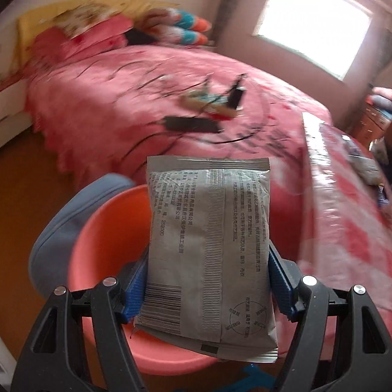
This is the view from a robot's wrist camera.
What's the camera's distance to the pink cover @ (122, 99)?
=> 0.44 m
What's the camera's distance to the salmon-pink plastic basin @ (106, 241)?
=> 0.20 m
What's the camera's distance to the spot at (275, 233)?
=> 0.27 m
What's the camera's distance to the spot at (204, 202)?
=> 0.11 m
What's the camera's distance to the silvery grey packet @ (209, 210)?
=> 0.11 m
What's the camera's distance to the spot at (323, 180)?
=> 0.23 m
